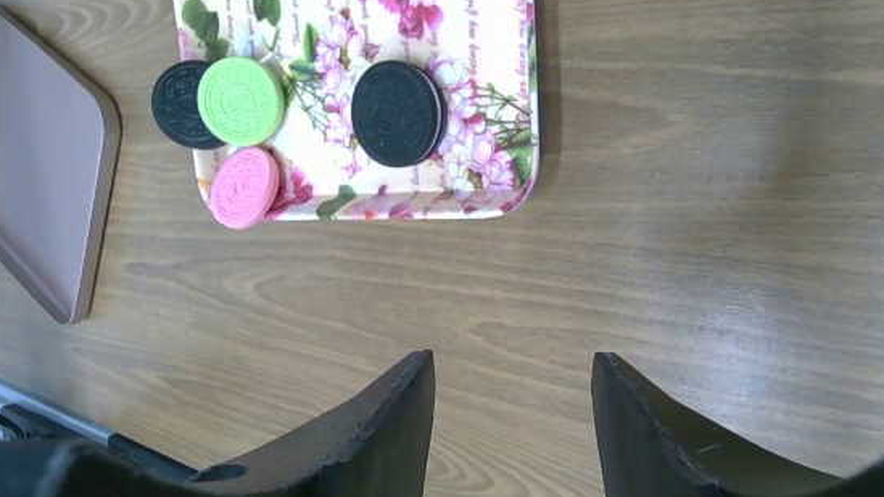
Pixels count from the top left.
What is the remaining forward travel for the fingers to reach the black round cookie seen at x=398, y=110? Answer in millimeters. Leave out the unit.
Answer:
143
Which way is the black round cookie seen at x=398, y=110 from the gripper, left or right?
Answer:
left
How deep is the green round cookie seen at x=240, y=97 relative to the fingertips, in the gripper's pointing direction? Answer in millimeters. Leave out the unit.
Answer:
184
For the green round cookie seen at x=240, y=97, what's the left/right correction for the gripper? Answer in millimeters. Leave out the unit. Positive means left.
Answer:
+137
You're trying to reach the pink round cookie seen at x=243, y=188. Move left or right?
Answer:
left
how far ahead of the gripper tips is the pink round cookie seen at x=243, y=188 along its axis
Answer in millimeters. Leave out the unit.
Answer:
157
